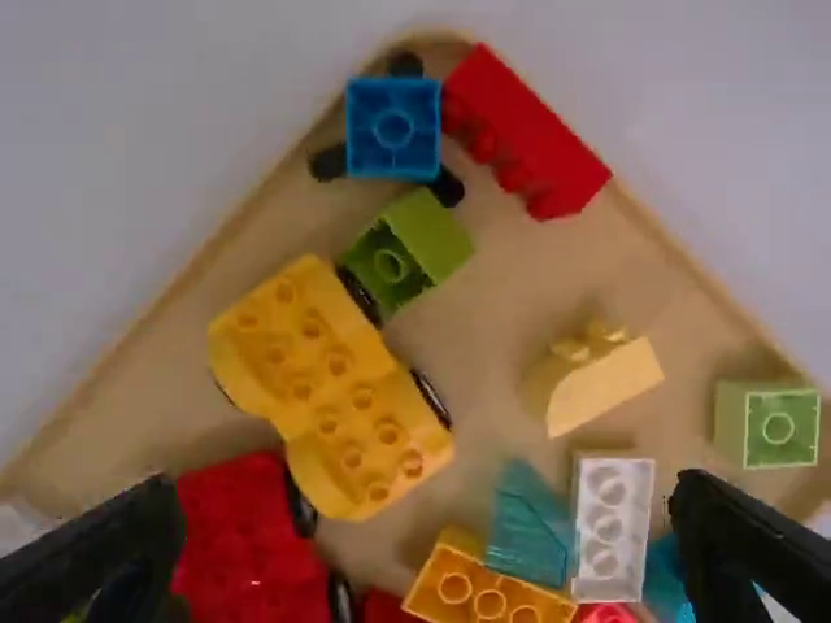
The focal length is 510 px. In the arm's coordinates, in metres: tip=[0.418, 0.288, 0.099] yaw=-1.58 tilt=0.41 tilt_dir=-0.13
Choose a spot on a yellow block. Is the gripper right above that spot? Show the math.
Yellow block: at (455, 589)
Spot straight below the gripper: (415, 396)
Offset right in the image ≈ 0.015 m
Offset up in the image ≈ -0.080 m
Image right, in the arm's axes = (cos(yaw), sin(yaw)) = (cos(-1.58), sin(-1.58)) = (-0.009, -1.000)
Image up, in the arm's axes = (-sin(yaw), cos(yaw)) = (1.000, -0.009)
Move = offset right × image right + offset up × image up = 0.015 × (-0.009, -1.000) + (-0.080) × (1.000, -0.009) = (-0.080, -0.014) m
Goal = tip + move = (0.418, 0.288) + (-0.080, -0.014) = (0.338, 0.274) m
Length of the move = √((-0.080)² + (-0.014)²) = 0.081 m
Lined up (within 0.02 m)? 0.081 ≥ 0.02, so no
